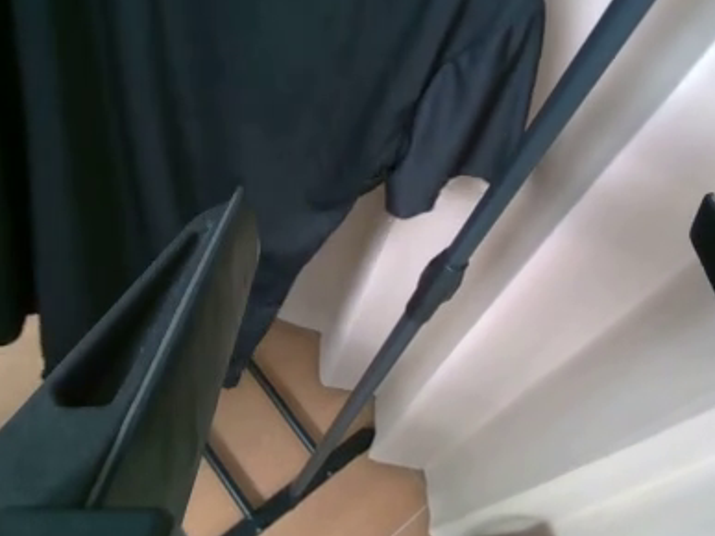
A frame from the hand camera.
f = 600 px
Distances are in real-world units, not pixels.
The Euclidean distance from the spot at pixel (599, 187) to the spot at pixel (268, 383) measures 86.1 cm.
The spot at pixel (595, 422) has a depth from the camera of 70.0 cm.
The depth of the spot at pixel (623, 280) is 64.7 cm.
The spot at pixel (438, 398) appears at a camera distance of 99.4 cm.
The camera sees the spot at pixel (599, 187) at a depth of 57.6 cm.
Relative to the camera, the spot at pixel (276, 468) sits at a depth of 117.2 cm.
